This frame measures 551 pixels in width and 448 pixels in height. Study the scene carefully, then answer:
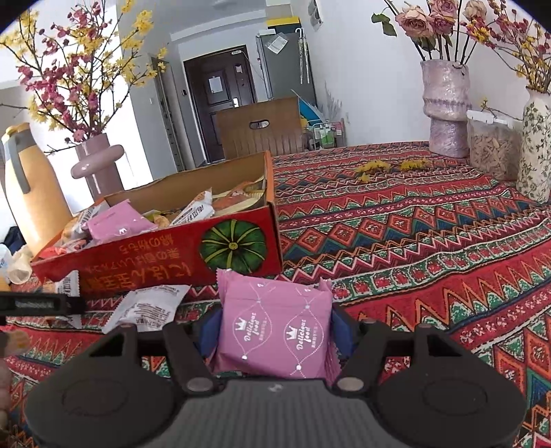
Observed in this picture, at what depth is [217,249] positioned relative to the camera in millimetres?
214

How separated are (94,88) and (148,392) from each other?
0.653 meters

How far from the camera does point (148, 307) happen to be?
7.47 inches

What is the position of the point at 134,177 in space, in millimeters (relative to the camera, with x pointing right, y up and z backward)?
(-1645, 830, -2569)

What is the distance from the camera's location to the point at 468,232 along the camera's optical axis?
229 mm

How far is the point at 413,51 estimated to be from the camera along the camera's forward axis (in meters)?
0.631

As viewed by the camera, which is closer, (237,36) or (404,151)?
(404,151)

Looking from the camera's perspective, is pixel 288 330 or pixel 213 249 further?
pixel 213 249

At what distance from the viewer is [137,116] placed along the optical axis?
7.486 ft

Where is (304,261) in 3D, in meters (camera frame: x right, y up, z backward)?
(0.027, -0.012, -0.246)

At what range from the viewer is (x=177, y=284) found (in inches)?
9.23

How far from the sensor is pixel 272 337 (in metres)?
0.113

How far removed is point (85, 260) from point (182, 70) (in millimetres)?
4732

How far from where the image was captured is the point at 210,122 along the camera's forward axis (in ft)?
13.990

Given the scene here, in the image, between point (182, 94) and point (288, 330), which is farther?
point (182, 94)

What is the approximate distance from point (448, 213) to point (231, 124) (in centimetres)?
108.5

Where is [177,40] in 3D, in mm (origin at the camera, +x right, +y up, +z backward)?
(-1744, 3656, -3123)

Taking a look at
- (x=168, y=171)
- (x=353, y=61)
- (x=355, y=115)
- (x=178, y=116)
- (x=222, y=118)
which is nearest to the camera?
(x=222, y=118)

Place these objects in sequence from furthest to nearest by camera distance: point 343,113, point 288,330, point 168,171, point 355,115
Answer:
point 168,171 → point 343,113 → point 355,115 → point 288,330

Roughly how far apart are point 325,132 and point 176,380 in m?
1.969

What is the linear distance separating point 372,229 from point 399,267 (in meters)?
0.071

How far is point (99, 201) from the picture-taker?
38.9 cm

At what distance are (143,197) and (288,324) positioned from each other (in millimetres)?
405
